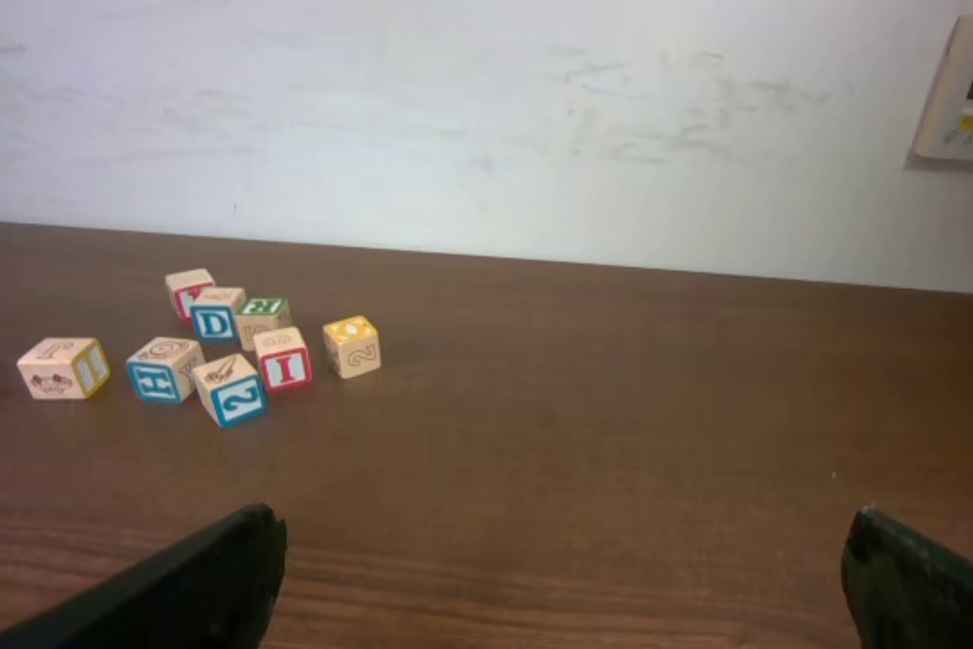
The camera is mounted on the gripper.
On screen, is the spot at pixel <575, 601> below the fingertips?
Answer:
yes
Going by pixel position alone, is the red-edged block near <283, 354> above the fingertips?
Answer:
yes
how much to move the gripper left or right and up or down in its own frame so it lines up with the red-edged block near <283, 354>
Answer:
18.7 cm to the left; 11.0 cm down
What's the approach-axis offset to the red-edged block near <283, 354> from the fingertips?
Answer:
27.3 cm
